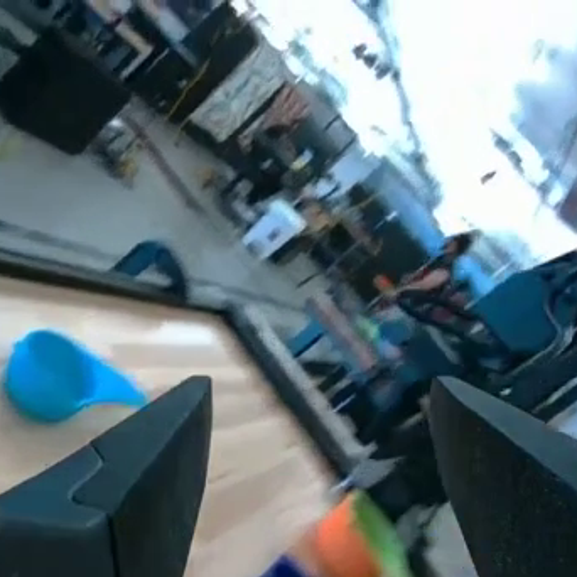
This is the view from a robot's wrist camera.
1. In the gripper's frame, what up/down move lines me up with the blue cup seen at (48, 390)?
down by 12.0 cm
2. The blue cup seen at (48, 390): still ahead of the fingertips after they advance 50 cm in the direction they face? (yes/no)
no
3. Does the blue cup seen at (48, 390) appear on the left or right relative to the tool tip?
left
